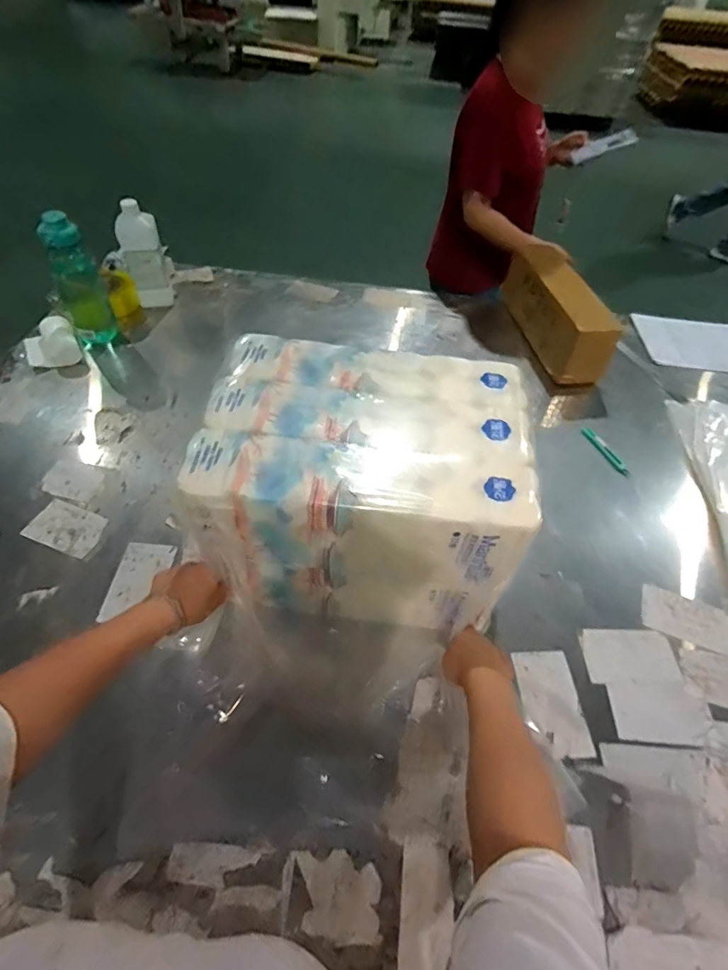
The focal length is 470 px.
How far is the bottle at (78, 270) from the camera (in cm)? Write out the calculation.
Endpoints: (53, 209), (99, 345)
True span ≈ 29.8 cm
Span in the image = sqrt((99 - 53)^2 + (345 - 209)^2) = 144 px
Distance from the camera = focal length * true span / span in the image = 470 * 29.8 / 144 = 97.3 cm
